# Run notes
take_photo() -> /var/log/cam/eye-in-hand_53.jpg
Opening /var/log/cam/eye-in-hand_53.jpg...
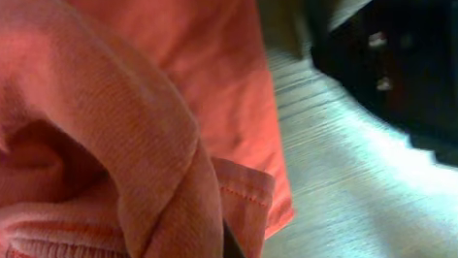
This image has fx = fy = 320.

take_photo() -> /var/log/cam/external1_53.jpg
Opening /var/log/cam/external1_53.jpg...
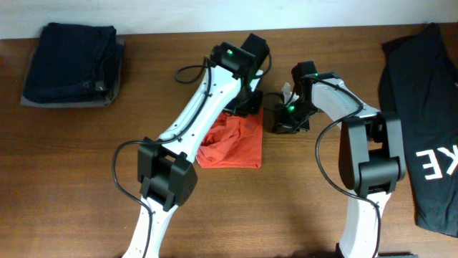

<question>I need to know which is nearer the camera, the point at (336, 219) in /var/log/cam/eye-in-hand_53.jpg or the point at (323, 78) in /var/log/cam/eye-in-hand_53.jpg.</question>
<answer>the point at (323, 78) in /var/log/cam/eye-in-hand_53.jpg</answer>
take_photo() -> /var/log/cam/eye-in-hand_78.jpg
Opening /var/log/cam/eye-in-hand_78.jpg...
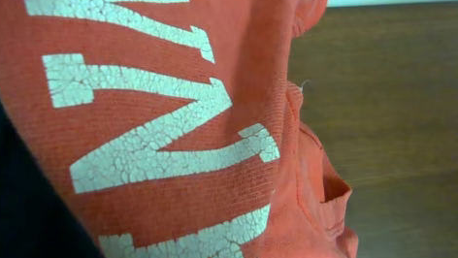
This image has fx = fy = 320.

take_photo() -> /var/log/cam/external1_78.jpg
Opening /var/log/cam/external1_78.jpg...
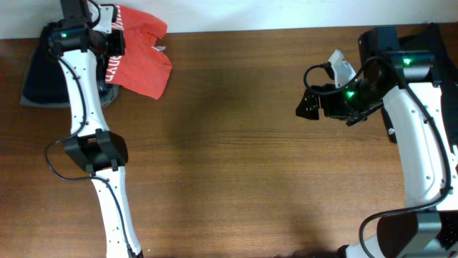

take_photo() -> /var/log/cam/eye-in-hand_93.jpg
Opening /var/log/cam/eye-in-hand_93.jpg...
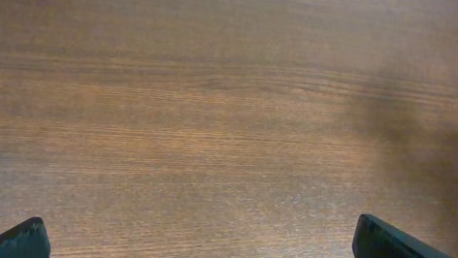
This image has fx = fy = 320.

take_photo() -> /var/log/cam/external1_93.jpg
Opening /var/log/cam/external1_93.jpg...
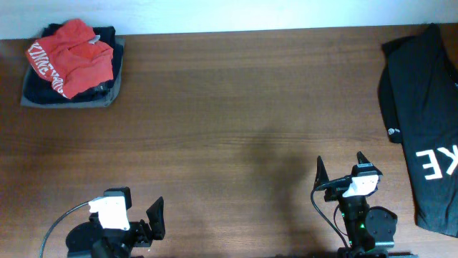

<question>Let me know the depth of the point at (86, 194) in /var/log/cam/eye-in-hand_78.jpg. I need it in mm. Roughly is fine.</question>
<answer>approximately 67 mm</answer>
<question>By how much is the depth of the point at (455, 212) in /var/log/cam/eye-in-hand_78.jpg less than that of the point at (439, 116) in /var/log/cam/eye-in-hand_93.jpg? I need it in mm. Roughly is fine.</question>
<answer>172 mm</answer>
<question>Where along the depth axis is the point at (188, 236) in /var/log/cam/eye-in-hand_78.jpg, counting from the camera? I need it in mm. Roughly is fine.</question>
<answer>approximately 68 mm</answer>
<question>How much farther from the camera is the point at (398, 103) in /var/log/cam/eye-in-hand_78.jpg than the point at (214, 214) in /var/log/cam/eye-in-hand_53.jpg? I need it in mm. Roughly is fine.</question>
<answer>192 mm</answer>
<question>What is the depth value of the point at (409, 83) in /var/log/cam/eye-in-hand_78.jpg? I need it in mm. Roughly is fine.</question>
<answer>approximately 281 mm</answer>
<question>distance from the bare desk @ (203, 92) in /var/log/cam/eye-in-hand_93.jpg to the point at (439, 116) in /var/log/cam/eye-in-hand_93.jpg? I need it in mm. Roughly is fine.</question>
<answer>approximately 324 mm</answer>
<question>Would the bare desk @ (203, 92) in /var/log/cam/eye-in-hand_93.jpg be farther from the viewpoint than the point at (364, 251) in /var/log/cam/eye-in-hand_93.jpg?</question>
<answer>yes</answer>
